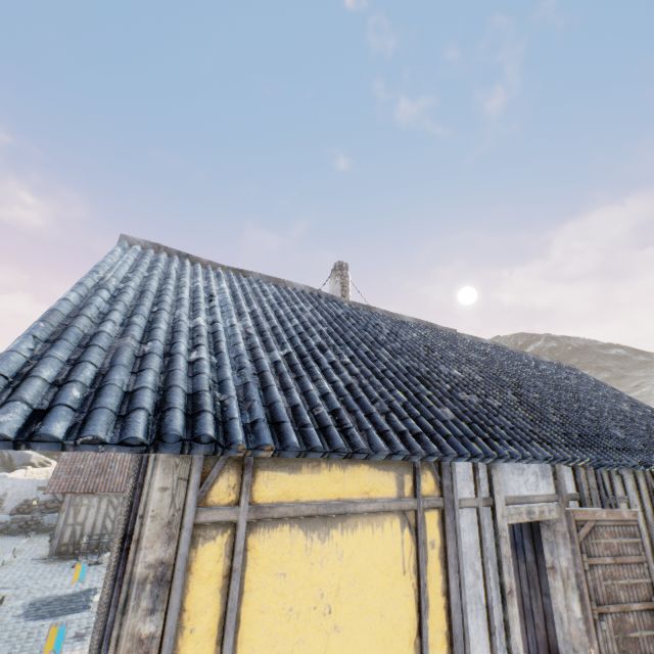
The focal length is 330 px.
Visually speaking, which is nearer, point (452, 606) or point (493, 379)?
point (452, 606)

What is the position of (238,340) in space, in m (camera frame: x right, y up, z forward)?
(-0.90, -0.14, 3.33)

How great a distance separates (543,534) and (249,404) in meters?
4.63

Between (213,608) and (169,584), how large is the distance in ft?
1.18

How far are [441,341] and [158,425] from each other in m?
6.20

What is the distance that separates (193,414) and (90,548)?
21.8 meters

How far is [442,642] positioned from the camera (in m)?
3.01

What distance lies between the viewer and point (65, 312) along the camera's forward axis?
2.70m

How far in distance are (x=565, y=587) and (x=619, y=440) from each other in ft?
7.60

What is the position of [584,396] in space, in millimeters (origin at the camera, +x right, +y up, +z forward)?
(5683, -1548, 7230)

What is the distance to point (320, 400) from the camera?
2932mm

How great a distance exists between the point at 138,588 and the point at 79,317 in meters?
1.99

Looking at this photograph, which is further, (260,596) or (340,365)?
(340,365)

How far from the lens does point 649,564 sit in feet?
14.1

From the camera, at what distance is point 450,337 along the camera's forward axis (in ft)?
25.8

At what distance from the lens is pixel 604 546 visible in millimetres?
4223

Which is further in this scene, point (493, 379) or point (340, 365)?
point (493, 379)

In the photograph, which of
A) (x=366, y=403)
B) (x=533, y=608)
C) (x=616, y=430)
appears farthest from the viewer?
(x=616, y=430)

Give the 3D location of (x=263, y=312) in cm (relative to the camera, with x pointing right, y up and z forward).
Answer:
(-90, 21, 462)

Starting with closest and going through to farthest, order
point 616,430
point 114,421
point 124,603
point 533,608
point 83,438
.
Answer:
point 83,438 → point 114,421 → point 124,603 → point 533,608 → point 616,430

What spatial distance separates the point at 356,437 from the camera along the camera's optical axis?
98.0 inches

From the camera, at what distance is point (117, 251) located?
15.1 ft

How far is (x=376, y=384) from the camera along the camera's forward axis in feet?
11.8
